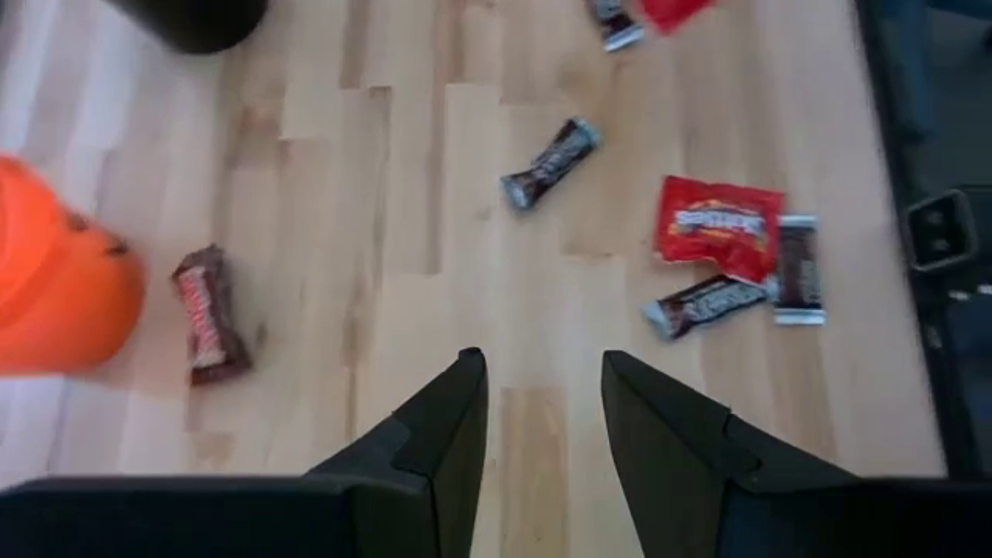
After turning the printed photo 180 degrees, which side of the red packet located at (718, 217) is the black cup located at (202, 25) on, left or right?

right

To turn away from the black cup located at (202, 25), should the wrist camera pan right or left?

right

